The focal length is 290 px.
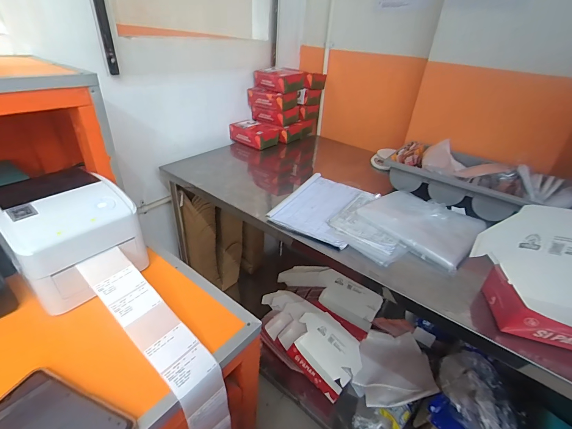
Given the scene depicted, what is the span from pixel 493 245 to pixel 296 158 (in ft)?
3.09

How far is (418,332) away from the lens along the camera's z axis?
1.21 m

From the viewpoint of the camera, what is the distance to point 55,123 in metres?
0.71

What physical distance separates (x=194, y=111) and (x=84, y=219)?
70.7 centimetres

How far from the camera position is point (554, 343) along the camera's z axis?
0.48m

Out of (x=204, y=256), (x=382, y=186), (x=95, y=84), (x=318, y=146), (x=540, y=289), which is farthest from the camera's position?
(x=318, y=146)

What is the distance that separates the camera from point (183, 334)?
1.386ft

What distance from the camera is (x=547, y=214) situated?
50.5cm

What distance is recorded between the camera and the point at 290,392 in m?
1.18

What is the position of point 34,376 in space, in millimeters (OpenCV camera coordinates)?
(-316, 204, 369)

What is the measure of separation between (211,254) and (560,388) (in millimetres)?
1063

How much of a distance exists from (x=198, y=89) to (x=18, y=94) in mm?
626

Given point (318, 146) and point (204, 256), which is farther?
point (318, 146)

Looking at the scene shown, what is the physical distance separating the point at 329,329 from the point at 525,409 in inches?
25.10

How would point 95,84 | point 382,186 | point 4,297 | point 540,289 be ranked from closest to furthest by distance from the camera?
1. point 4,297
2. point 95,84
3. point 540,289
4. point 382,186

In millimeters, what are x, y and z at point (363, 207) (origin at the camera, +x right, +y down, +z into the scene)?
(203, -18, 764)

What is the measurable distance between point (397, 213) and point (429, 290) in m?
0.22

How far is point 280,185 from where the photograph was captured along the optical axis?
1354mm

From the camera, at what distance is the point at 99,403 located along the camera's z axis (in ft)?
1.14

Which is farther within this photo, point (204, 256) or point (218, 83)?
point (204, 256)

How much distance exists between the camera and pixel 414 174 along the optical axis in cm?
87.1

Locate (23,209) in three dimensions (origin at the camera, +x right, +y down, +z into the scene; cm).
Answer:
(-38.2, -0.7, 42.6)

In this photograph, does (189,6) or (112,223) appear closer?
(112,223)
